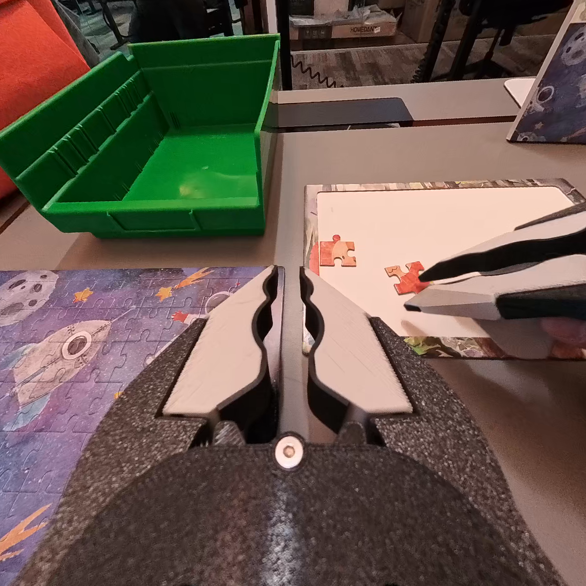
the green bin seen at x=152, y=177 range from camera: 0.332 metres
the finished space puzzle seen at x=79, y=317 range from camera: 0.210 metres
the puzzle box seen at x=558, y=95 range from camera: 0.296 metres
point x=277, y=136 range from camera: 0.383 metres
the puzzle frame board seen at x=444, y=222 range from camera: 0.257 metres
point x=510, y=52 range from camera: 2.360 metres
